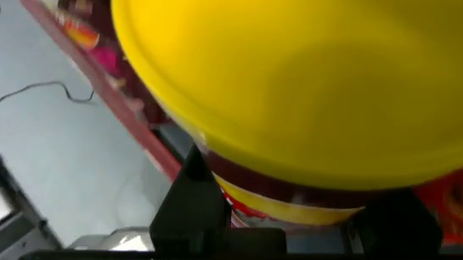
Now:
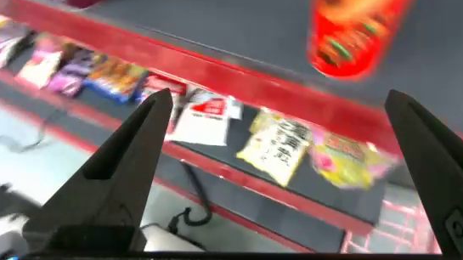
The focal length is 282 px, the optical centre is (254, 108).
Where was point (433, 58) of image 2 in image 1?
out of view
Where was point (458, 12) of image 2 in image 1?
out of view
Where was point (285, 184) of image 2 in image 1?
out of view
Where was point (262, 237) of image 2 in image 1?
out of view
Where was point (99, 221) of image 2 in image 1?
on the gripper
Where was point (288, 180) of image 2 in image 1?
out of view
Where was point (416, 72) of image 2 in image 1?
out of view
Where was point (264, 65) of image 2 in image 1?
out of view
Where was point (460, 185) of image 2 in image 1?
on the gripper
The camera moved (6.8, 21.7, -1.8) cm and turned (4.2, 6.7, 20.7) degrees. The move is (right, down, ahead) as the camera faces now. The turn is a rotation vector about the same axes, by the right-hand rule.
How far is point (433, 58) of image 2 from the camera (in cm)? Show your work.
Match in image 1: out of view, so can't triangulate
Depth ≈ 26.0 cm
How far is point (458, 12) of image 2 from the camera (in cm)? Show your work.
Match in image 1: out of view, so can't triangulate
Depth ≈ 29.2 cm
